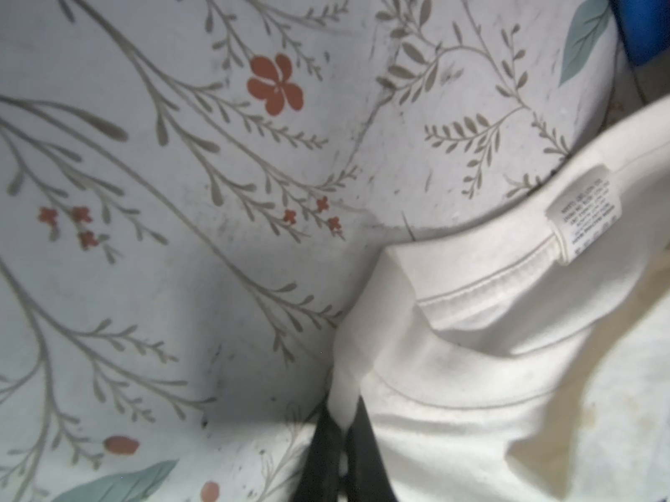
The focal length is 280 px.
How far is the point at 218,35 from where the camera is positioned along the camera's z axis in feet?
0.232

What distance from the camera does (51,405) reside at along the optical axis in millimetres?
75

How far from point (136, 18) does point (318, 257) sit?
6.9cm

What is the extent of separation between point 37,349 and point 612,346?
17.1 cm

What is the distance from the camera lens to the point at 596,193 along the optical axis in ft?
0.340

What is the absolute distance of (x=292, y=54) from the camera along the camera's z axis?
7.6 cm

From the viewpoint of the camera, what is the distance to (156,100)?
70 millimetres

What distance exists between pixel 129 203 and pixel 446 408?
0.116 metres

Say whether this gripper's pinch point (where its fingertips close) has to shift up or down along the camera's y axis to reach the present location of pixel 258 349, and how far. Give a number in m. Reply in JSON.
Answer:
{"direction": "up", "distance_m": 0.023}

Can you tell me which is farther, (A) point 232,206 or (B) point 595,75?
(B) point 595,75

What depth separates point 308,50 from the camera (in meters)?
0.077

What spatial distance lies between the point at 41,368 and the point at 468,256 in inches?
5.00

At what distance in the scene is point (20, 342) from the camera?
71 mm

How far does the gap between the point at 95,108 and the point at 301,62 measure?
50 millimetres

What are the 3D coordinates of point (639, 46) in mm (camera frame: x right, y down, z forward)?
(111, -70, 100)

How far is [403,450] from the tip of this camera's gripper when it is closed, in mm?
30

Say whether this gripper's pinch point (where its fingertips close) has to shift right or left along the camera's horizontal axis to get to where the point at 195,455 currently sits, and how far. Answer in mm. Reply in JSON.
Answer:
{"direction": "left", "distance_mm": 44}

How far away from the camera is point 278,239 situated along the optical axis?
0.273 ft

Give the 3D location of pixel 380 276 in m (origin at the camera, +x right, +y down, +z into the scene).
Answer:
(0.015, 0.008, 0.090)

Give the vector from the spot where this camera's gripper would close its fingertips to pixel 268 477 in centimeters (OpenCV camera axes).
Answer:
(-2.4, 2.1, 0.2)

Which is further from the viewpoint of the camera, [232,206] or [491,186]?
[491,186]

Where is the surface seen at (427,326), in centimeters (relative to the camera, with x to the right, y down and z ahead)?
(3.3, 2.5, 9.8)

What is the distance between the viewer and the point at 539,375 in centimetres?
10.3

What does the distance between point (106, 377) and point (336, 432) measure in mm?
63
